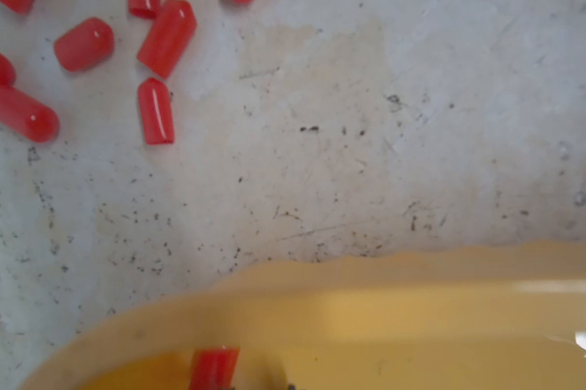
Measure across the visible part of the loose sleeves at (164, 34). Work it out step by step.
Actual size: about 1.0 cm
Edges: (151, 28), (186, 45)
Size in the image = sqrt((186 - 151)^2 + (45 - 28)^2) = 39 px
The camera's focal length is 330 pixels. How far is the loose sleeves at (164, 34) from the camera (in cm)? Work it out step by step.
Depth = focal length * actual size / size in the image = 330 * 1.0 / 39 = 8.5 cm
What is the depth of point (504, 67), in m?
0.083
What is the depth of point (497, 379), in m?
0.092
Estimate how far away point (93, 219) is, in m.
0.109
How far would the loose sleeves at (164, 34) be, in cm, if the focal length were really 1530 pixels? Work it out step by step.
Depth = focal length * actual size / size in the image = 1530 * 1.0 / 39 = 39.2 cm
